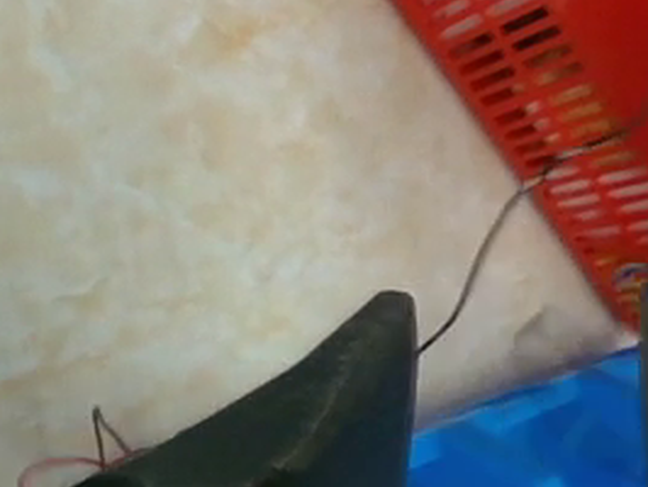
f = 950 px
The surface at (x=108, y=91) appears at a camera distance of 48.9 cm.
The surface at (x=629, y=424) appears at a camera distance of 59.1 cm.
The surface at (x=203, y=383) appears at a camera distance of 49.0 cm.
The surface at (x=534, y=1) appears at a camera distance of 59.0 cm.
